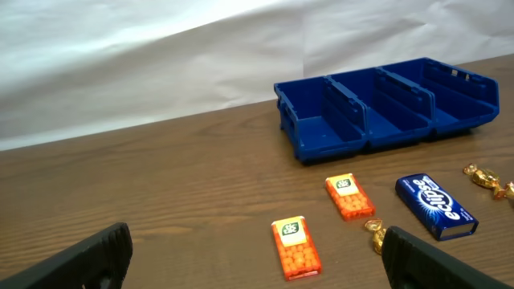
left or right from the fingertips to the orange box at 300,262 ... right
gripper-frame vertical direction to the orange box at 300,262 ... down
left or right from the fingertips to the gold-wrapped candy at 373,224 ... right
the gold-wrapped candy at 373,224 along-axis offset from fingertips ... 15.0 cm
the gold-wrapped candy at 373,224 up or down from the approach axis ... down
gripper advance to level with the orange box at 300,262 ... 10.6 cm
